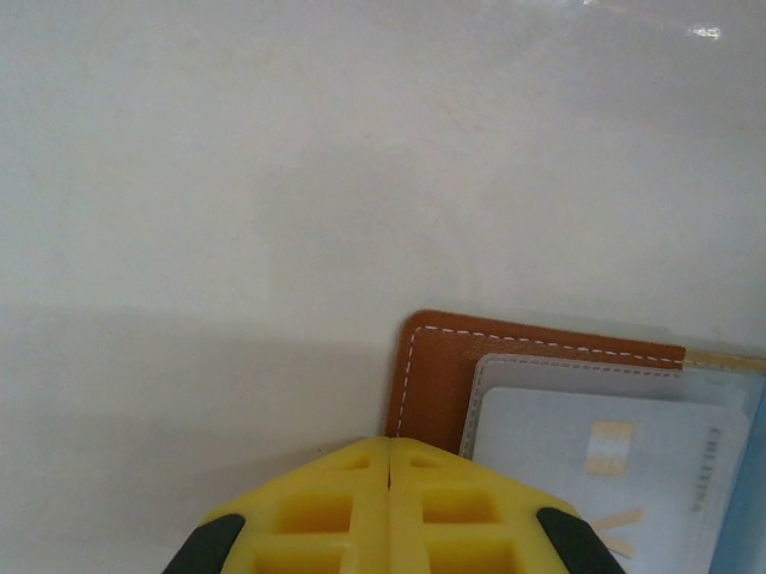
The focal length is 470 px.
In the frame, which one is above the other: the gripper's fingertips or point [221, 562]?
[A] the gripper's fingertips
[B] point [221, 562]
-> A
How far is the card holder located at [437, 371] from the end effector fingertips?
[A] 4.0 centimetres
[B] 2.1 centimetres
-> B
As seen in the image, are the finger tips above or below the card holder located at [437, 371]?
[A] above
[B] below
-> B
